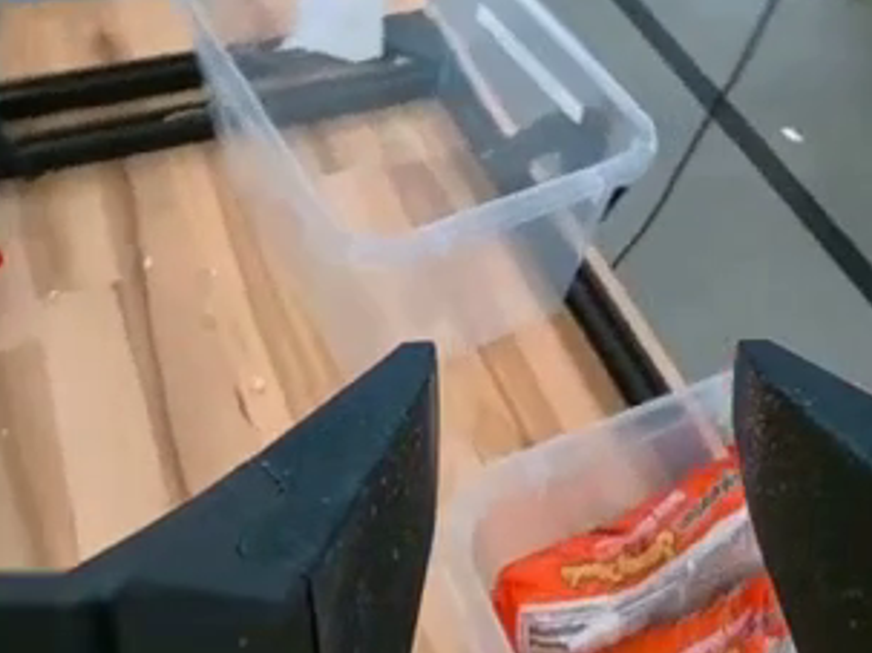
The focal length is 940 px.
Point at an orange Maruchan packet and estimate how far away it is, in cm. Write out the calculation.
Position in the image: (640, 571)
Endpoints: (609, 524), (661, 623)
Size in the image = √((661 − 609)² + (623 − 524)²) = 112 px
Real size ≈ 4.2 cm
Distance from the camera = focal length × real size ÷ size in the image = 940 × 4.2 ÷ 112 = 35.2 cm
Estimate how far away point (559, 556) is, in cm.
36.4
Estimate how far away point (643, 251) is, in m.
1.74
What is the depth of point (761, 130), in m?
2.06
